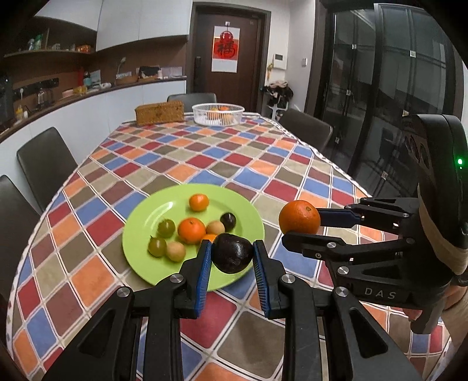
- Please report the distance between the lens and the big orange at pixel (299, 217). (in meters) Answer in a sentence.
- The depth of the big orange at pixel (299, 217) is 0.149 meters.
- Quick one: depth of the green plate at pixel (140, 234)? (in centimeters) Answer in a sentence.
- The estimated depth of the green plate at pixel (140, 234) from the camera is 24.9 centimeters.
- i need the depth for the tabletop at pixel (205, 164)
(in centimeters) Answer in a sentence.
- From where the picture was taken, the tabletop at pixel (205, 164) is about 46.7 centimeters away.
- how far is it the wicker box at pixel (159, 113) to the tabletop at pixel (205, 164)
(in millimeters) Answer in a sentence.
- Going straight from the wicker box at pixel (159, 113) to the tabletop at pixel (205, 164) covers 541 millimeters.
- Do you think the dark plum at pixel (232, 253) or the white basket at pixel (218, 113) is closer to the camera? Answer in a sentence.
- Between the white basket at pixel (218, 113) and the dark plum at pixel (232, 253), the nearer to the camera turns out to be the dark plum.
